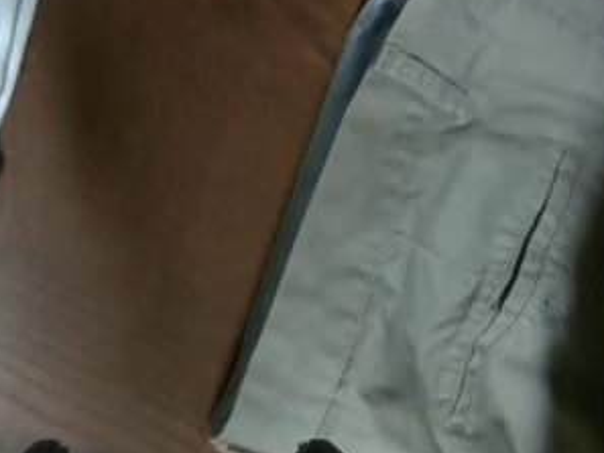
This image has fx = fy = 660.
Pixel (x=450, y=277) sits 0.313m from the camera.
The z-distance from the camera to pixel (x=226, y=37) is 0.271m.
In this photo, of pixel (x=493, y=141) and pixel (x=19, y=11), the one closer to the camera is pixel (x=19, y=11).
Relative to the camera, pixel (x=72, y=66) sits at a depth of 0.245m.
The range from the camera to pixel (x=190, y=228) is 0.271m.
Along the camera's viewing axis, pixel (x=192, y=57) is 0.266m out.
